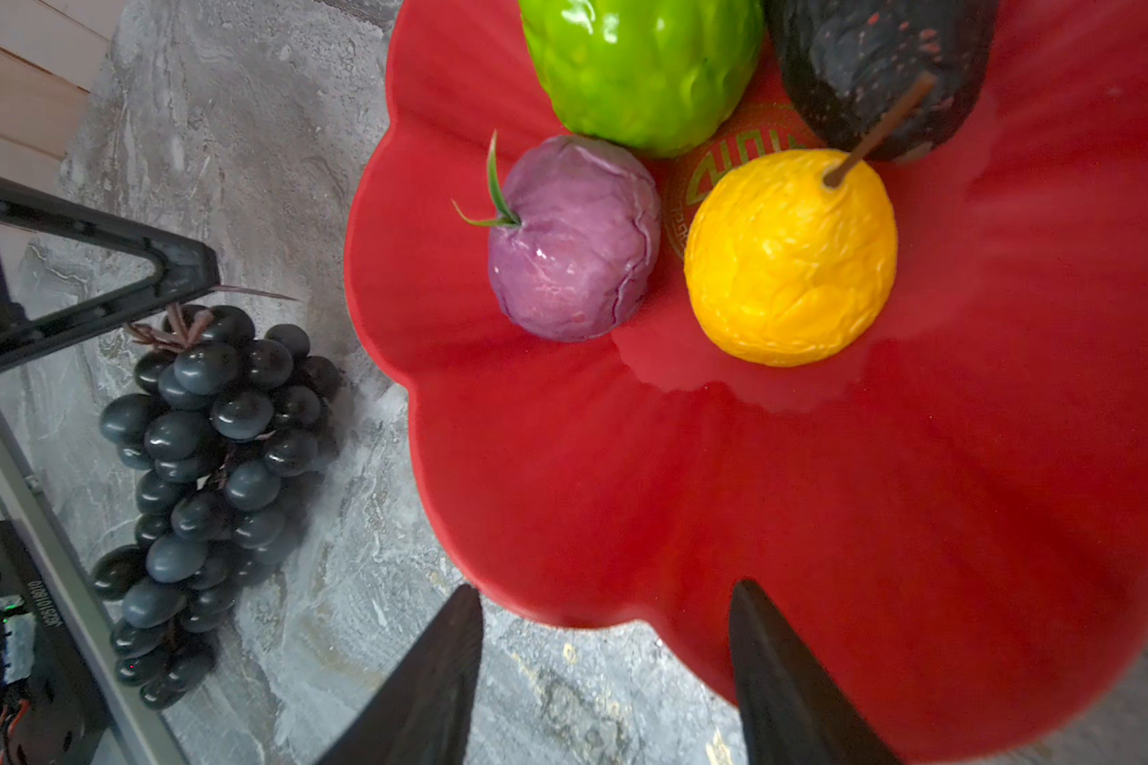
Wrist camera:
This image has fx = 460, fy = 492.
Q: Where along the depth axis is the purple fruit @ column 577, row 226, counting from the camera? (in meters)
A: 0.121m
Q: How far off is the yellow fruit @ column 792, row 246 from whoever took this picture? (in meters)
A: 0.093m
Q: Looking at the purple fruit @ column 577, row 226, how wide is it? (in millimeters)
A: 46mm
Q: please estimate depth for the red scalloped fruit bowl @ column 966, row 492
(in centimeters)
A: 9.9cm
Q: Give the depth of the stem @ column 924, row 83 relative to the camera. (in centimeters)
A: 9.3cm
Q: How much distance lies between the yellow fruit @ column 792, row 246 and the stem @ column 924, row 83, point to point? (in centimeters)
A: 4.0cm
